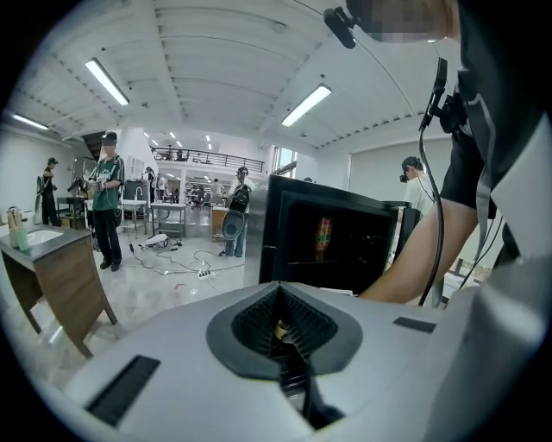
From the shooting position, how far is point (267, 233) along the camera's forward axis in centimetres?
19.2

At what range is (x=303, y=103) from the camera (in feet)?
4.751

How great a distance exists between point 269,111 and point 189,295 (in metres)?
3.180

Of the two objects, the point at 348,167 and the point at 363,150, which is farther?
the point at 348,167

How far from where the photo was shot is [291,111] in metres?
1.705

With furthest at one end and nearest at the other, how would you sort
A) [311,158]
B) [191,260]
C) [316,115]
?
1. [311,158]
2. [316,115]
3. [191,260]

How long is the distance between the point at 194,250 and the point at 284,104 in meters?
3.073

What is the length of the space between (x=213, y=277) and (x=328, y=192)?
69.29 inches

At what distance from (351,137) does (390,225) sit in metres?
3.278

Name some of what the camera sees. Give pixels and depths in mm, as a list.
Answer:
- can (324, 238): 422 mm

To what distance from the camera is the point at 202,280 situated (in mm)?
1406

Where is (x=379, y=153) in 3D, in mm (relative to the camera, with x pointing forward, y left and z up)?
(2144, -2155, 1413)

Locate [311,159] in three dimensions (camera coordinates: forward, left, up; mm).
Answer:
(3806, -1083, 1921)

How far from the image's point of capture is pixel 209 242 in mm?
2594

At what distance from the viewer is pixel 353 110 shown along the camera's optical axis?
1708 mm

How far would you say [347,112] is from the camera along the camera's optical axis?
5.900 ft

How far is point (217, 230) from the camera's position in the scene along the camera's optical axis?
2760 millimetres

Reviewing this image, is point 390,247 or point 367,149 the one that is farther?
point 367,149
